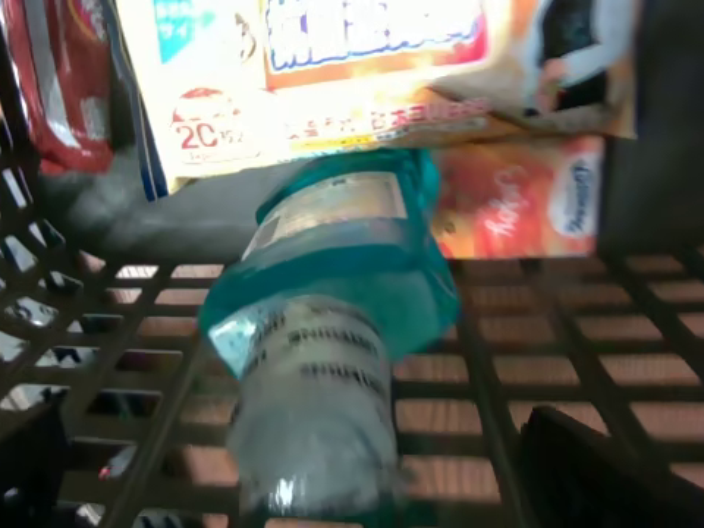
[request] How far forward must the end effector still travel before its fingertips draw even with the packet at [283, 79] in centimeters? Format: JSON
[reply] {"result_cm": 13.5}
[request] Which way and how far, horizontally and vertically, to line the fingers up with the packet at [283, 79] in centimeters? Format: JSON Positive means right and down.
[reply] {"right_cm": -0.2, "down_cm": -5.4}
